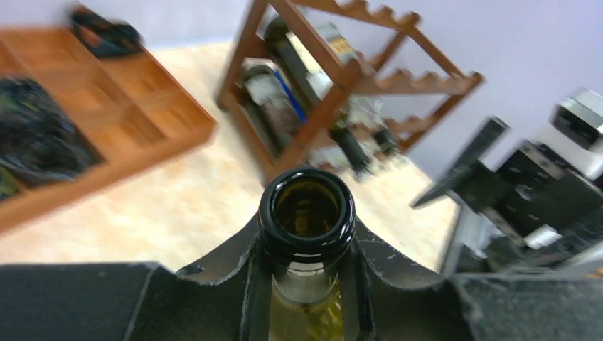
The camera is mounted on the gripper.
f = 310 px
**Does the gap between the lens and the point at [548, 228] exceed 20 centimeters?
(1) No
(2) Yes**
(2) Yes

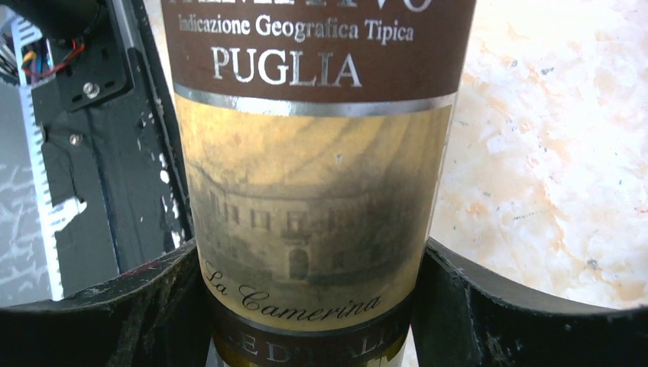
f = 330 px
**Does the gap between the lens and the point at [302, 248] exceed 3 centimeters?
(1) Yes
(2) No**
(1) Yes

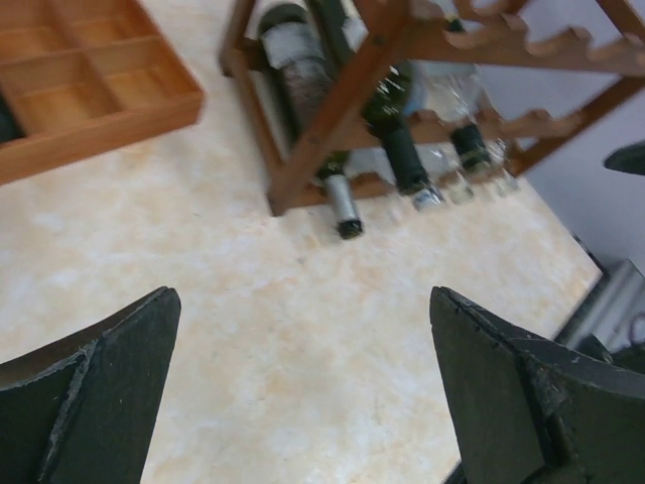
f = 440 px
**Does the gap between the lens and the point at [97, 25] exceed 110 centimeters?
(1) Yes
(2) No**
(2) No

